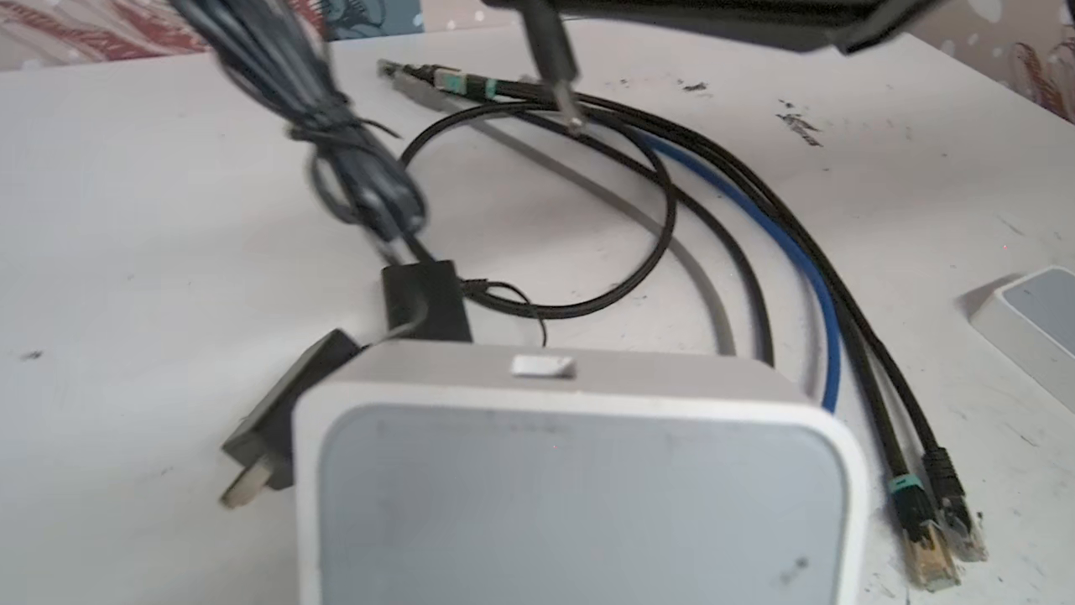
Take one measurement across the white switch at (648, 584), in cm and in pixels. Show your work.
Real size ≈ 6.8 cm
Opposite edges: (299, 584), (859, 584)
Apparent size = 859 − 299 = 560 px
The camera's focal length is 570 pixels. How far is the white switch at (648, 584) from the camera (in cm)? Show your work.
Depth = focal length × real size / apparent size = 570 × 6.8 / 560 = 6.9 cm
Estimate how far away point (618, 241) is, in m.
0.338
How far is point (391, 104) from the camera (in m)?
0.408
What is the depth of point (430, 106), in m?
0.410
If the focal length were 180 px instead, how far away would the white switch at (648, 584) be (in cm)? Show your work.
Depth = focal length × real size / apparent size = 180 × 6.8 / 560 = 2.2 cm
